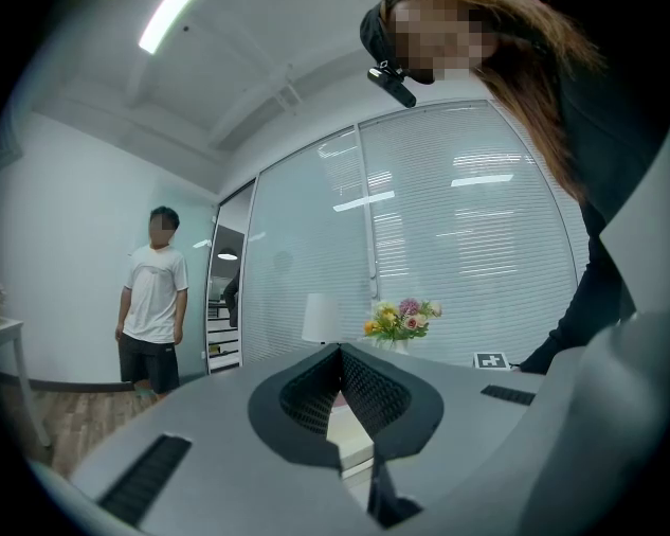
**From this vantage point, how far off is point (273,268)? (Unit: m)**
Around 1.127m

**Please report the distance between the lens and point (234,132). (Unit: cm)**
Around 183.8cm

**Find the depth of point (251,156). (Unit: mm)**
Around 1732mm

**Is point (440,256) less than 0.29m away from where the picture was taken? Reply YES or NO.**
NO

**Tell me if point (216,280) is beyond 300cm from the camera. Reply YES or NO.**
NO

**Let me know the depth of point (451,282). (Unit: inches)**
Around 24.6in

